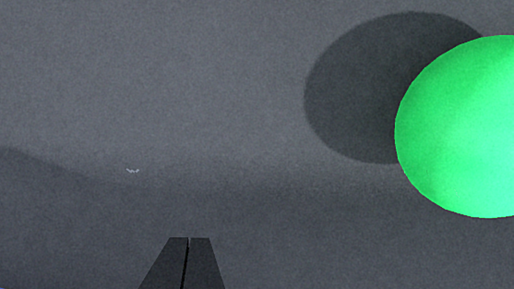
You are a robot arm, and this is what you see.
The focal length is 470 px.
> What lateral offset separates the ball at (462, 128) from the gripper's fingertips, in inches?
right by 2.3 inches
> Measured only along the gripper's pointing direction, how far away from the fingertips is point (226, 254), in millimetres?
approximately 24 millimetres
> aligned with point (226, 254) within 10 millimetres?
no
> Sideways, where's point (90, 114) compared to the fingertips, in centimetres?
left by 2.9 centimetres
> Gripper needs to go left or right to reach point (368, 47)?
right
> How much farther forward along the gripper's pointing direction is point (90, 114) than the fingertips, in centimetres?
approximately 2.6 centimetres
